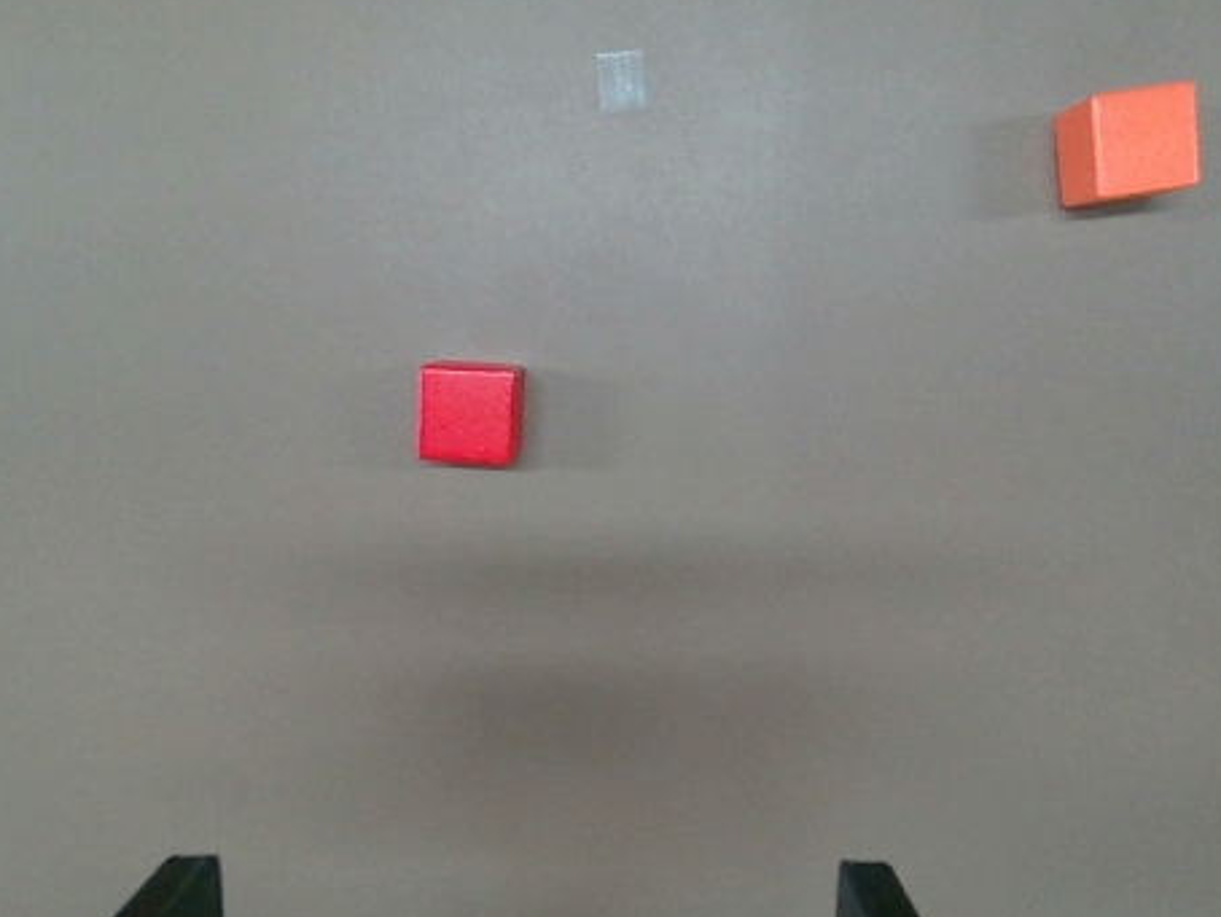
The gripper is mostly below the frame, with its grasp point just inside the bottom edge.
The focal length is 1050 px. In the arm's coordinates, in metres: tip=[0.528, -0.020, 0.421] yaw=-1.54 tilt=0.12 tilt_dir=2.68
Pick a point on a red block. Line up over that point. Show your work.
Red block: pixel (469, 399)
Spot straight below the gripper: (624, 455)
Gap right in the image ≈ -0.078 m
Gap up in the image ≈ 0.036 m
Image right, in the arm's axes = (cos(yaw), sin(yaw)) = (cos(-1.54), sin(-1.54)) = (0.031, -1.000)
Image up, in the arm's axes = (-sin(yaw), cos(yaw)) = (1.000, 0.031)
Move = gap right · image right + gap up · image up = -0.078 · (0.031, -1.000) + 0.036 · (1.000, 0.031) = (0.034, 0.079) m
Target = tip + move = (0.528, -0.020) + (0.034, 0.079) = (0.562, 0.059) m
Length of the move = √(0.034² + 0.079²) = 0.086 m
Lined up before the move (within 0.02 m)? 0.086 ≥ 0.02, so no
